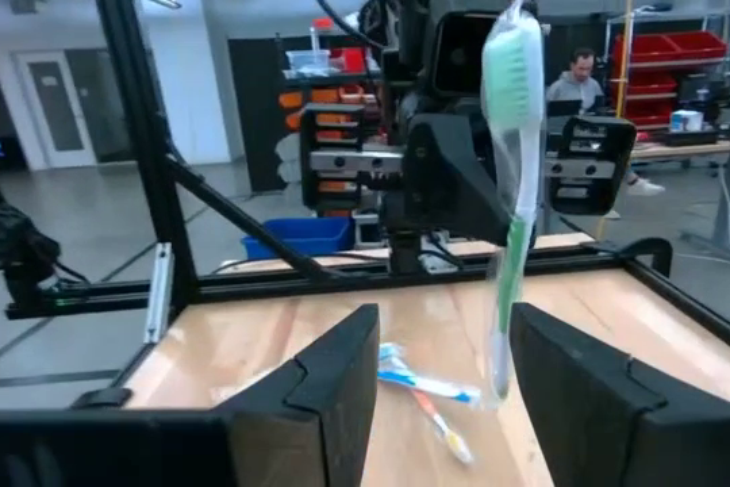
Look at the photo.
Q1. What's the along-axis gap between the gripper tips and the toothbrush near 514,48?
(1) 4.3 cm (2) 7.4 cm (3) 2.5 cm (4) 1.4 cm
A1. 1

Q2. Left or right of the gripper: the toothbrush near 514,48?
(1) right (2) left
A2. 1

